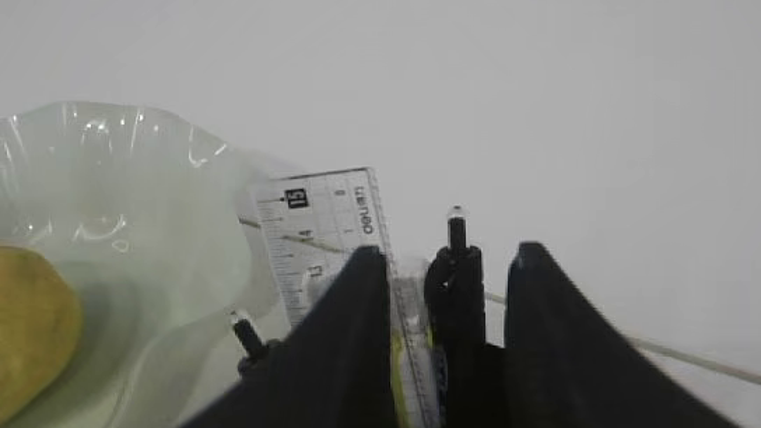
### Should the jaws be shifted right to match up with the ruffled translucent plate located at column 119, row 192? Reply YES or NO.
NO

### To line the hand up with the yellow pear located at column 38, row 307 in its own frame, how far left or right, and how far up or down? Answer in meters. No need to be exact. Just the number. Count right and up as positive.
[-0.16, -0.10]

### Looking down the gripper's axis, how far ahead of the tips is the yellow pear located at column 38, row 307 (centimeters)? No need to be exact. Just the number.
12

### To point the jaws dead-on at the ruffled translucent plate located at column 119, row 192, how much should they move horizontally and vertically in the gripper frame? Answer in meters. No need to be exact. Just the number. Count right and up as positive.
[-0.16, -0.11]

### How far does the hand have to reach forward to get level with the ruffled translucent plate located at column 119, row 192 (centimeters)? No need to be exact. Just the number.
22

